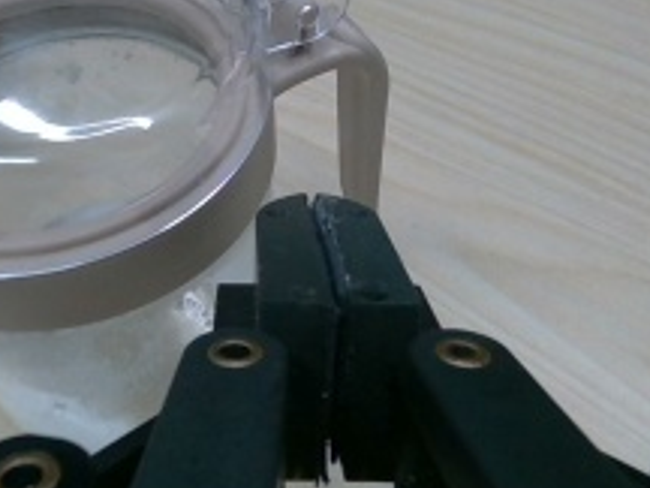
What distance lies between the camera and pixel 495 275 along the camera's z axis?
20.5cm

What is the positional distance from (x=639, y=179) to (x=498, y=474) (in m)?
0.200

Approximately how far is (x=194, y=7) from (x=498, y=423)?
0.251 feet

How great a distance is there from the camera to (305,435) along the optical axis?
0.079m

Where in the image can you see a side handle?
(359, 109)

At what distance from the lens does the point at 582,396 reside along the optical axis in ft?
0.604

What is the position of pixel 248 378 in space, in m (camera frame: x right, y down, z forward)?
(-0.008, 0.014, 0.067)

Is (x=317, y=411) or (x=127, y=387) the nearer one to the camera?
(x=317, y=411)

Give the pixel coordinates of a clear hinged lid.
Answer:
(25, 94)

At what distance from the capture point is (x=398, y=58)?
0.262 metres

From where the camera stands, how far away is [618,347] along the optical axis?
0.193 meters

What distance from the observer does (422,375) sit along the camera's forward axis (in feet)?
0.230

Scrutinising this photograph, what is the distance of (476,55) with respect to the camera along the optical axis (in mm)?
266

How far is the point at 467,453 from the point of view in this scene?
6.0 centimetres

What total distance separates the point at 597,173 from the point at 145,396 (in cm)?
16.4

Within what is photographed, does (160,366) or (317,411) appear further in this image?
(160,366)

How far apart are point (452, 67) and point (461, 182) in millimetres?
60

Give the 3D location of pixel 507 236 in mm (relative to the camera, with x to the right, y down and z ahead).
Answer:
(57, -3, 214)

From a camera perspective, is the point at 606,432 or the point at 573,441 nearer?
the point at 573,441
